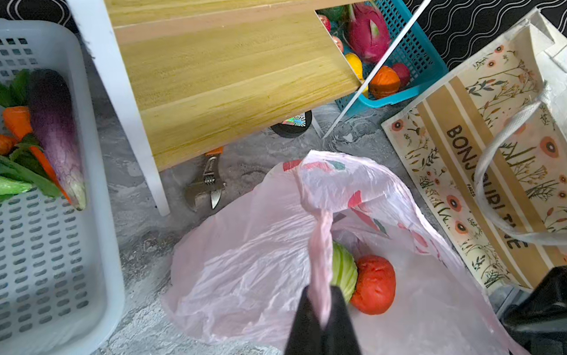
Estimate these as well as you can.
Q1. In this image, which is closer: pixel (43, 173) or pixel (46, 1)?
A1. Pixel (43, 173), it seems.

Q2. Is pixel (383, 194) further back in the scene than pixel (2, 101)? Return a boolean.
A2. False

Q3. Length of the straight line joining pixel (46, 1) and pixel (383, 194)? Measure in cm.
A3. approx 55.4 centimeters

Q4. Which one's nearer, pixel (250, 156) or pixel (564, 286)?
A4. Pixel (564, 286).

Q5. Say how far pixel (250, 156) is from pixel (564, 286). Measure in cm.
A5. About 41.5 centimeters, straight-line.

